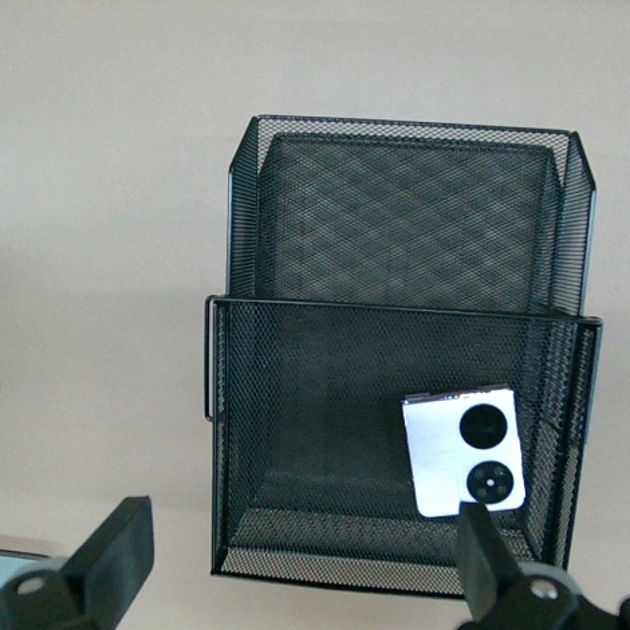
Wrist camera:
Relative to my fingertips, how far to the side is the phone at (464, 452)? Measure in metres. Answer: My estimate is 0.094 metres right.
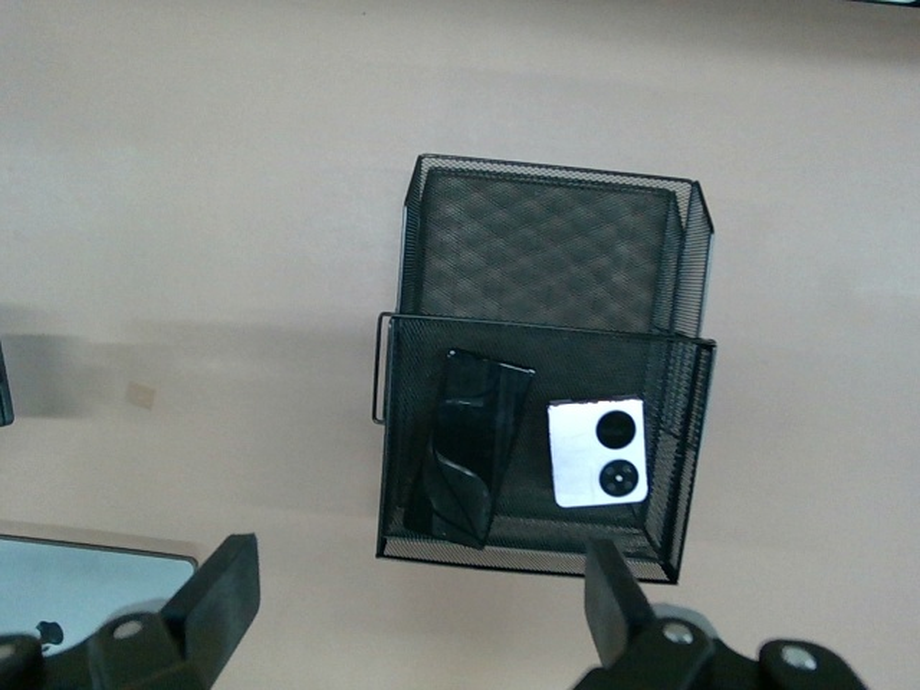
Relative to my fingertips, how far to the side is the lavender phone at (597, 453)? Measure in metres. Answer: My estimate is 0.120 metres right.
